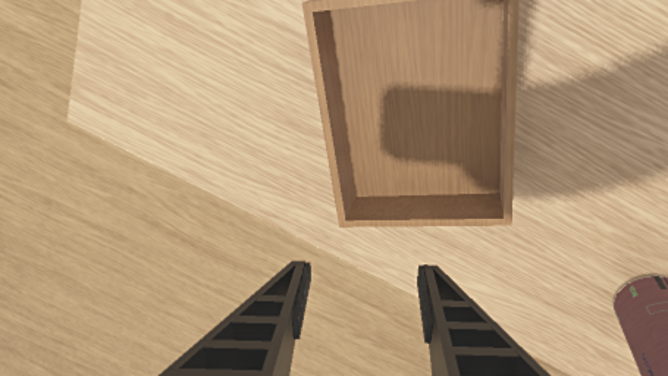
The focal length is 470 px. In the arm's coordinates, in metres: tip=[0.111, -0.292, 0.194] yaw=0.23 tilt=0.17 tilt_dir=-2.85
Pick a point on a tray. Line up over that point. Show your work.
Tray: at (419, 102)
Spot straight below the gripper: (422, 85)
Error right in the picture: about -0.002 m
Error up in the picture: about -0.011 m
Picture right, in the arm's axes = (cos(yaw), sin(yaw)) = (cos(0.23), sin(0.23)) = (0.974, 0.228)
Picture up, in the arm's axes = (-sin(yaw), cos(yaw)) = (-0.228, 0.974)
Move = error right * picture right + error up * picture up = -0.002 * (0.974, 0.228) + (-0.011) * (-0.228, 0.974) = (0.001, -0.011) m
Goal = tip + move = (0.111, -0.292) + (0.001, -0.011) = (0.112, -0.303) m
Distance to move = sqrt(0.001^2 + (-0.011)^2) = 0.011 m
Lined up before moving (within 0.02 m)? 0.011 < 0.02, so yes
